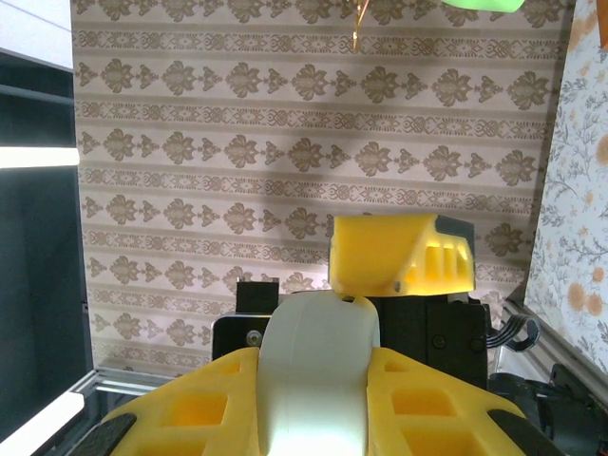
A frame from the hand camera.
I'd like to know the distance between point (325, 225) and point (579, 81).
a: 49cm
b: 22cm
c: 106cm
a: 49cm
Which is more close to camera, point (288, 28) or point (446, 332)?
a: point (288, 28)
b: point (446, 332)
b: point (446, 332)
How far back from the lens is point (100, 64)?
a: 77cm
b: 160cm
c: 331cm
a: 77cm
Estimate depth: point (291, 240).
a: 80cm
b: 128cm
a: 80cm
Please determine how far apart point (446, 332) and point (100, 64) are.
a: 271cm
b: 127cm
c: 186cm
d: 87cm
d: 87cm
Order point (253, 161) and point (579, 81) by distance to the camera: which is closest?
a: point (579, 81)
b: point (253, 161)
a: point (579, 81)
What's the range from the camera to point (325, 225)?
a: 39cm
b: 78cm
b: 78cm
